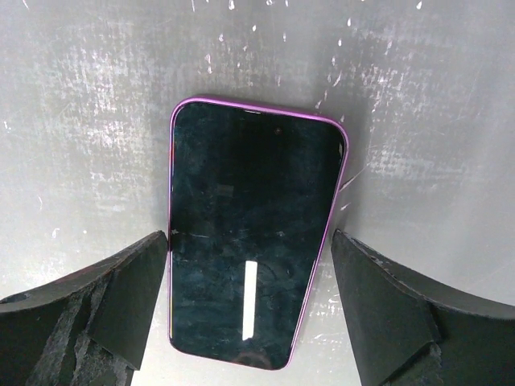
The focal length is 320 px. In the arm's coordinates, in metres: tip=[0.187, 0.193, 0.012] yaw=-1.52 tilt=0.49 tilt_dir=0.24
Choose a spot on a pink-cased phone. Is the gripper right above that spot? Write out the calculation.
Pink-cased phone: pixel (270, 112)
Where the gripper would land: (249, 238)
Gap right in the image ≈ 0.009 m
Gap up in the image ≈ 0.059 m
Image right, in the arm's axes = (cos(yaw), sin(yaw)) = (cos(-1.52), sin(-1.52)) = (0.051, -0.999)
Image up, in the arm's axes = (-sin(yaw), cos(yaw)) = (0.999, 0.051)
Move = gap right × image right + gap up × image up = 0.009 × (0.051, -0.999) + 0.059 × (0.999, 0.051) = (0.059, -0.006) m
Goal = tip + move = (0.187, 0.193) + (0.059, -0.006) = (0.246, 0.187) m
Distance to move = √(0.059² + (-0.006)²) = 0.059 m
Lined up (within 0.02 m)? 0.059 ≥ 0.02, so no
